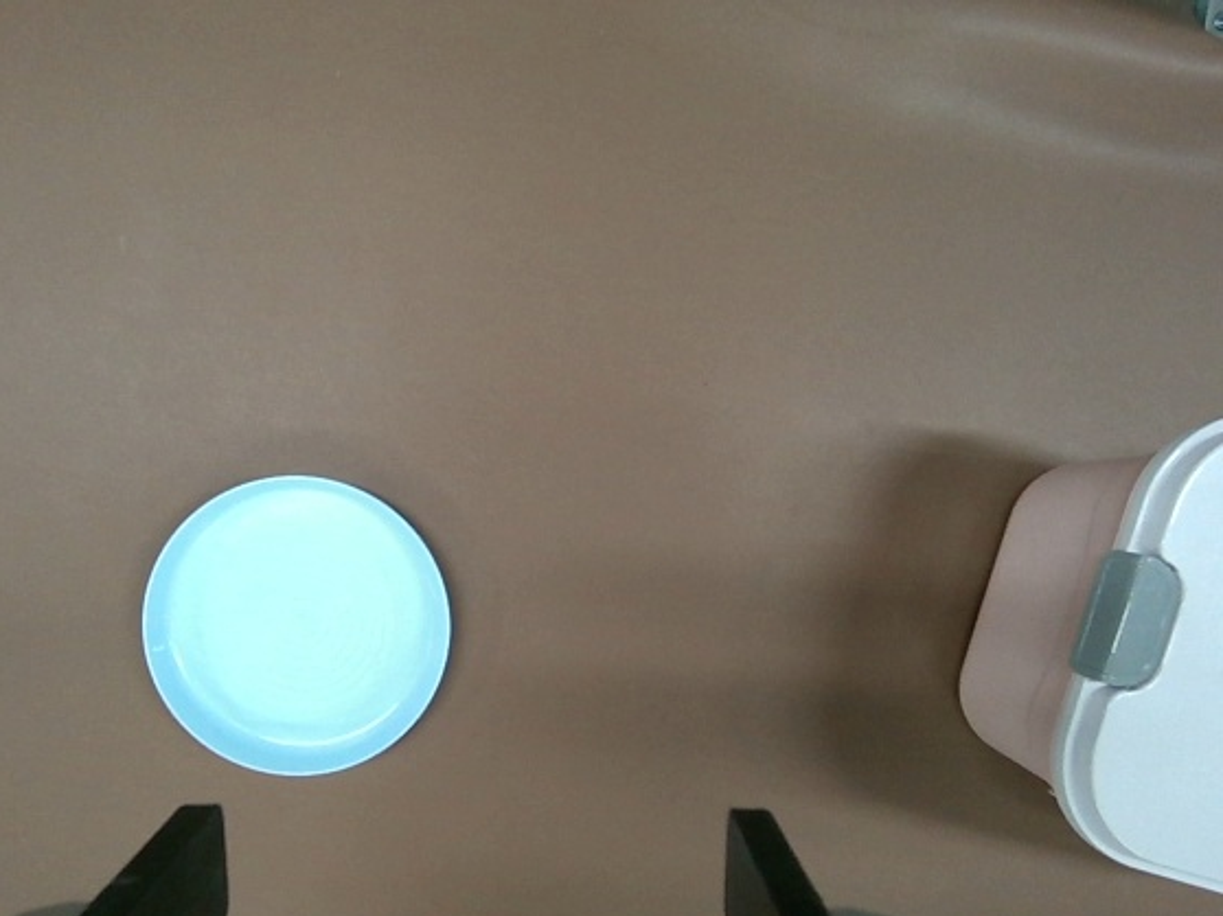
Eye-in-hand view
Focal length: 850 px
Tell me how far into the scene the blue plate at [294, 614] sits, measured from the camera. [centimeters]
53.2
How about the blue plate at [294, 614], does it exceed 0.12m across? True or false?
true
